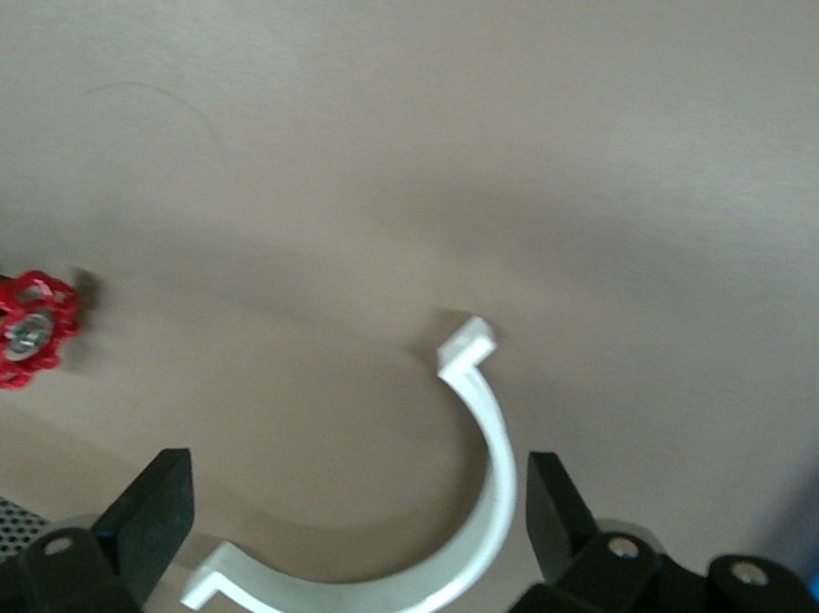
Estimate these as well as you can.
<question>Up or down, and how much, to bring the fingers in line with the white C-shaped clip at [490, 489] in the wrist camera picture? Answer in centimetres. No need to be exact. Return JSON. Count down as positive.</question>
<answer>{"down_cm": 5}</answer>
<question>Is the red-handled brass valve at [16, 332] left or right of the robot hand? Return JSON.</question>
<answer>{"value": "left"}</answer>
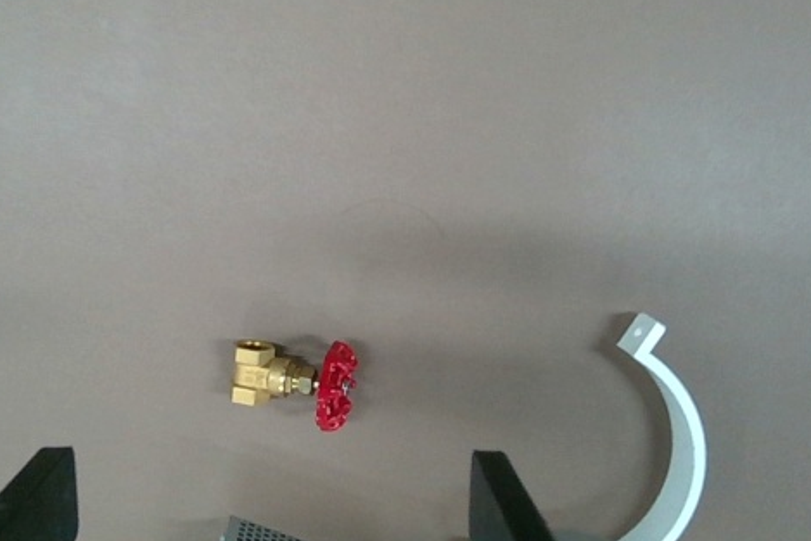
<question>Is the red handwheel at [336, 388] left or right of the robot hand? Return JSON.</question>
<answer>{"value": "right"}</answer>
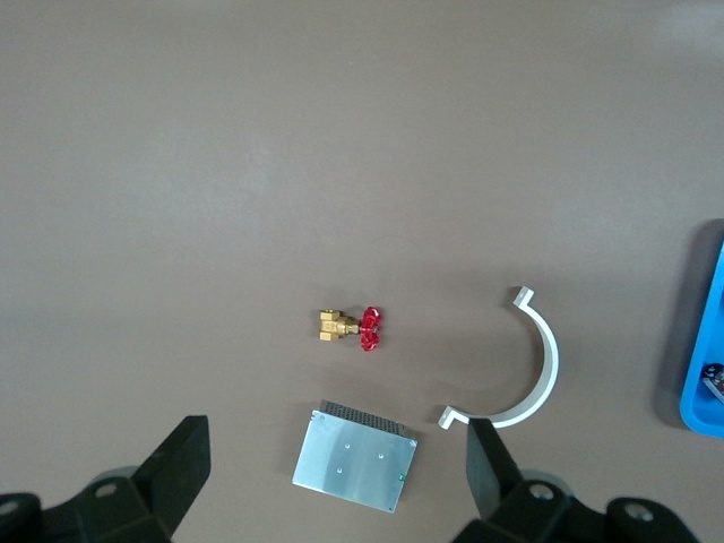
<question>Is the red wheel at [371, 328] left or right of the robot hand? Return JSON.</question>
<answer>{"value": "right"}</answer>
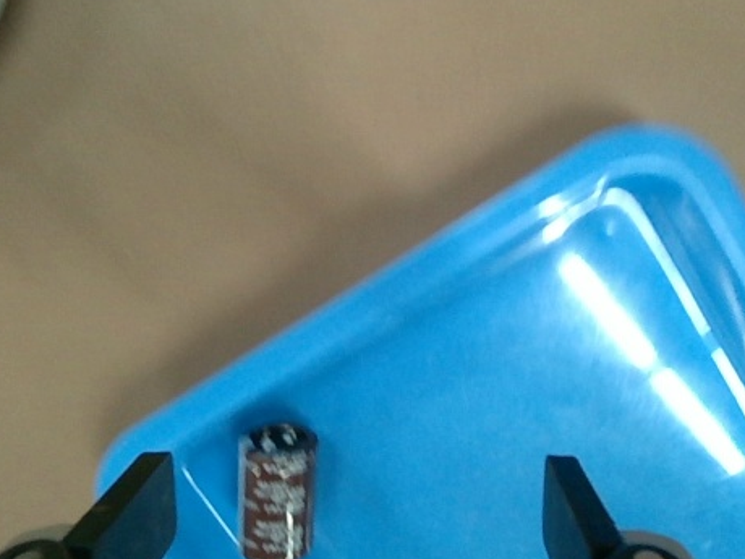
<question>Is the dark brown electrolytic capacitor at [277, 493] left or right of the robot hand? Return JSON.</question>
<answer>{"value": "left"}</answer>
